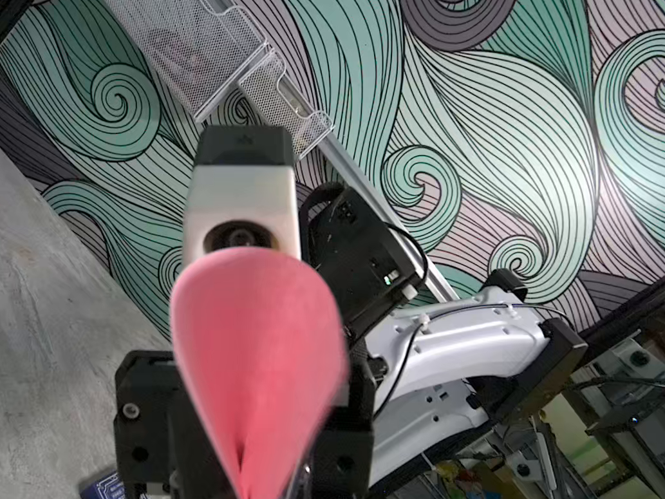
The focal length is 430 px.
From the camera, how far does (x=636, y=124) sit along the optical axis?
2.597 feet

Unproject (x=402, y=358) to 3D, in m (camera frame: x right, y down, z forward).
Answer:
(0.047, 0.076, 0.331)

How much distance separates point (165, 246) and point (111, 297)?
0.465ft

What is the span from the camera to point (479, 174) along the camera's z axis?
781mm

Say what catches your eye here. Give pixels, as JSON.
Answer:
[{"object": "paper", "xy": [259, 344]}]

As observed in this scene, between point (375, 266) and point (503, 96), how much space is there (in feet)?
2.042

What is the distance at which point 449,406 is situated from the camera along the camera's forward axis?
467 millimetres

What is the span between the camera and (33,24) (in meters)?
0.659

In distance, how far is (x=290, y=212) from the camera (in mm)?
121

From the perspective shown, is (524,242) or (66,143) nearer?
(66,143)

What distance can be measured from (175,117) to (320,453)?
0.661 meters

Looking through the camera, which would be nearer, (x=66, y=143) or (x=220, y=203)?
(x=220, y=203)

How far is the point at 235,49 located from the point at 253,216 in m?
0.587

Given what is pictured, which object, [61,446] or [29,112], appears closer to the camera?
[61,446]

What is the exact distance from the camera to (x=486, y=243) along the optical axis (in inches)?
31.61

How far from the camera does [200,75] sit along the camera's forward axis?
2.046ft

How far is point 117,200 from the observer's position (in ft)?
2.372

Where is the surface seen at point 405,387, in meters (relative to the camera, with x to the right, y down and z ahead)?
(0.051, 0.099, 0.340)
